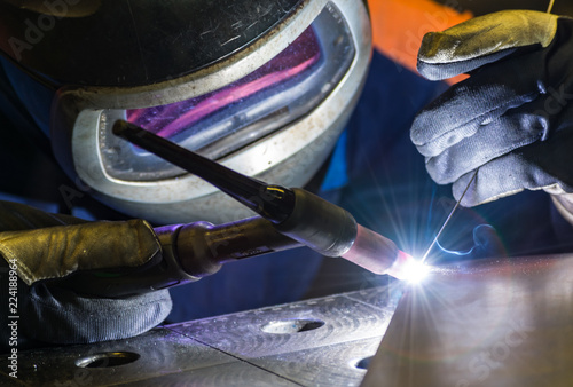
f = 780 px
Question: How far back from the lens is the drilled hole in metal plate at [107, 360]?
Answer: 15.5 inches

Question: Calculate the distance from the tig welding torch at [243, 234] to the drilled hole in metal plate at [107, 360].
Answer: 3.9 inches

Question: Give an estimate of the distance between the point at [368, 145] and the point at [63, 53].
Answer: 10.0 inches

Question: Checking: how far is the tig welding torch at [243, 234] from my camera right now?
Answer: 14.4 inches

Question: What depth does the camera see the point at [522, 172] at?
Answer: 17.8 inches

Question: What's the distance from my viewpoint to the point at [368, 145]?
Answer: 22.8 inches

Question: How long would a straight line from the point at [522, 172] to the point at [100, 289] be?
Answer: 9.7 inches

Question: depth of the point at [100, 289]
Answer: 15.7 inches

